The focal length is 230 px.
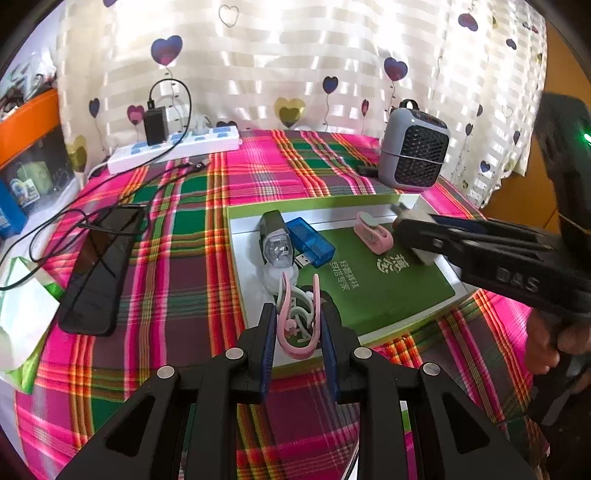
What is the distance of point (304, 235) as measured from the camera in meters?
0.210

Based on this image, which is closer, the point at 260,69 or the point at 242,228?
the point at 242,228

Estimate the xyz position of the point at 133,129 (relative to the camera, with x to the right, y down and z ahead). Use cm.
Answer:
(-34.9, -26.2, 34.8)

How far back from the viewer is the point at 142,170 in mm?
305

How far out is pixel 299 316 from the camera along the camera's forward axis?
0.120m

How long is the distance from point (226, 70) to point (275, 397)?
0.497m

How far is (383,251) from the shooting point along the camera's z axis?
21.7 cm

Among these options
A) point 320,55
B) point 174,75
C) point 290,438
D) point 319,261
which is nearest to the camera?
point 290,438

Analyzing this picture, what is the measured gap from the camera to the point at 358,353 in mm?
74

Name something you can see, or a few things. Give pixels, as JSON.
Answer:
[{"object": "white plug", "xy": [421, 254]}]

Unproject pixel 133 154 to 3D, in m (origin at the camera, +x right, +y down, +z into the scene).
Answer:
(-0.280, -0.167, 0.295)

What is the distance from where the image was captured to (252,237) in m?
0.220

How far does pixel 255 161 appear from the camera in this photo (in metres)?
0.341

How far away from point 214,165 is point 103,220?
0.604 ft

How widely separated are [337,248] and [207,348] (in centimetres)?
15.0

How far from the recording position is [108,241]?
7.29 inches

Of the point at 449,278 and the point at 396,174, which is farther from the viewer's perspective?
the point at 396,174

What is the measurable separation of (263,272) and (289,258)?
0.126 feet
